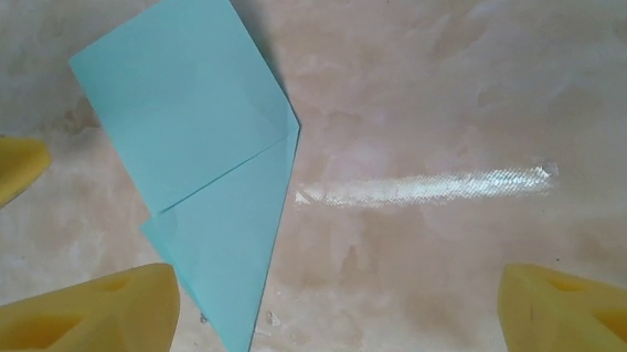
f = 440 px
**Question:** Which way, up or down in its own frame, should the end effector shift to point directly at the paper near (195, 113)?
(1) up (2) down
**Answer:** 2

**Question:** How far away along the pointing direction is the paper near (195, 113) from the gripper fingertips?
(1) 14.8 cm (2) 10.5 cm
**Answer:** 1

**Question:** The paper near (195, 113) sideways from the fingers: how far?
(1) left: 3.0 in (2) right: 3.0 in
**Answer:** 1

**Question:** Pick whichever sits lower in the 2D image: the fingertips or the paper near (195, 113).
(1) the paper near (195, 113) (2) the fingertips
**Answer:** 2

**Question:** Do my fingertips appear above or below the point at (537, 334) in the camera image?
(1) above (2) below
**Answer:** 1

